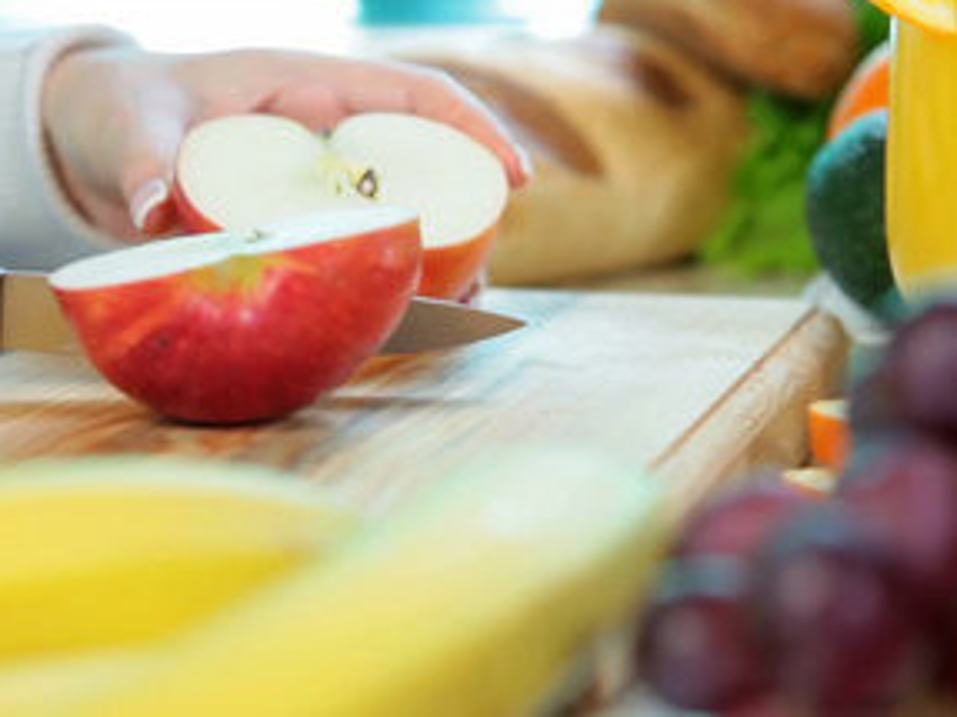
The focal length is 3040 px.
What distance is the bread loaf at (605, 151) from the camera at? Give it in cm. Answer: Approx. 110.3 centimetres
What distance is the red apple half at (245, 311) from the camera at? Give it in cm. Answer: Approx. 66.0 centimetres
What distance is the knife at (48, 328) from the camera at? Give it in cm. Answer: Approx. 71.6 centimetres
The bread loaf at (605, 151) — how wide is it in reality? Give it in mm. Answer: Approx. 102 millimetres
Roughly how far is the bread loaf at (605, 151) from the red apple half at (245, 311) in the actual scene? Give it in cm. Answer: Approx. 45.9 centimetres
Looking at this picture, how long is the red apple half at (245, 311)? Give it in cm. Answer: Approx. 7.5 centimetres
